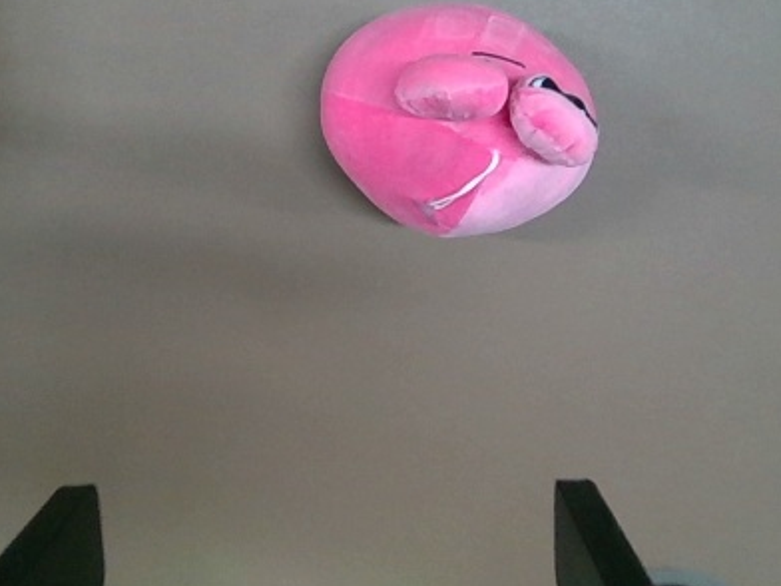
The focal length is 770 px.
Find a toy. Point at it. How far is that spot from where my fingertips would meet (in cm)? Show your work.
Where the fingertips would meet: at (328, 497), depth ≈ 16.4 cm
Toy: at (461, 124), depth ≈ 44.7 cm
Ahead = object depth − fingertip depth = 44.7 − 16.4 = 28.3 cm
Right of the fingertips ≈ 5.8 cm
Down from the fingertips ≈ -11.3 cm
Distance = √(ahead² + right² + down²) = √(28.3² + 5.8² + (-11.3)²) = 31.0 cm
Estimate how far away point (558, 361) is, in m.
0.63
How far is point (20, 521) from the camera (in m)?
0.69
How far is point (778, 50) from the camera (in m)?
0.57
